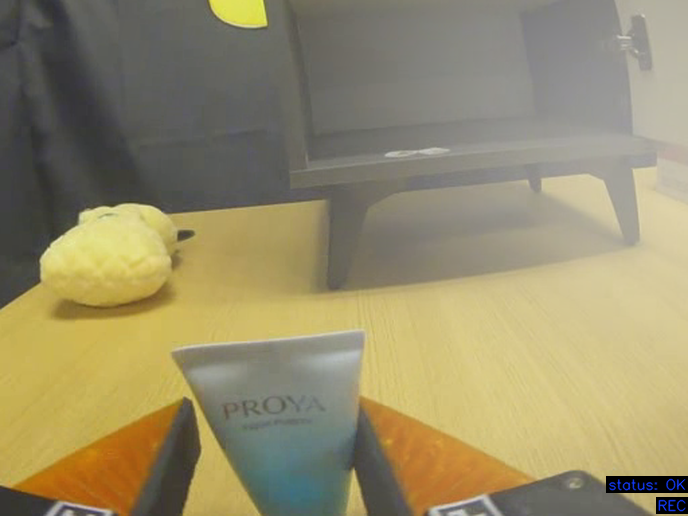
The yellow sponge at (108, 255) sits 0.370 m from the camera.
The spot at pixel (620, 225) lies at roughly 0.386 m from the camera.
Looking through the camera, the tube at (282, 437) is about 0.116 m away.
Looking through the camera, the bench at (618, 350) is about 0.249 m away.
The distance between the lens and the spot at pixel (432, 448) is 0.113 m.
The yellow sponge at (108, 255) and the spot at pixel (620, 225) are 0.504 m apart.
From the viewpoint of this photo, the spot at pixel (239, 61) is 0.752 m away.
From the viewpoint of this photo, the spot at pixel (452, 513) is 0.073 m away.
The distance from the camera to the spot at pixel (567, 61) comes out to 0.438 m.
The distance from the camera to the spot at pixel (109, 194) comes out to 0.838 m.
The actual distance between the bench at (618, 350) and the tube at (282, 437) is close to 0.243 m.
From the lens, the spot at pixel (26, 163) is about 0.766 m away.
